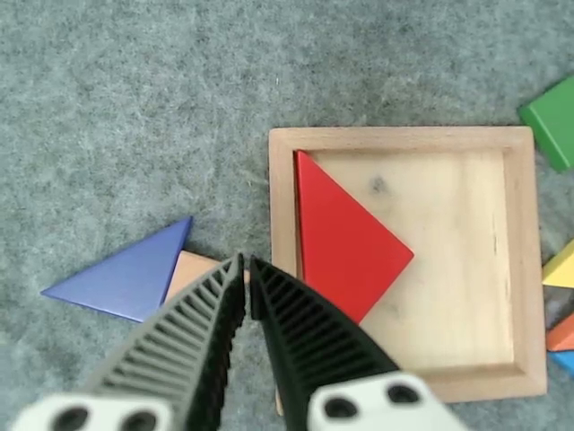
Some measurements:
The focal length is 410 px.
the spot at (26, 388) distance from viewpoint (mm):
155
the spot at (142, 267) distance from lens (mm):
152
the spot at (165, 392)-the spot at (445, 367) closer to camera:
spot at (165, 392)
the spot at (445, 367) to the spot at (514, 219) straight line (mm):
65
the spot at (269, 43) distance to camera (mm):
162
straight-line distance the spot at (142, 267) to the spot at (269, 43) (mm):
100
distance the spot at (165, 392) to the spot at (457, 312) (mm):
128
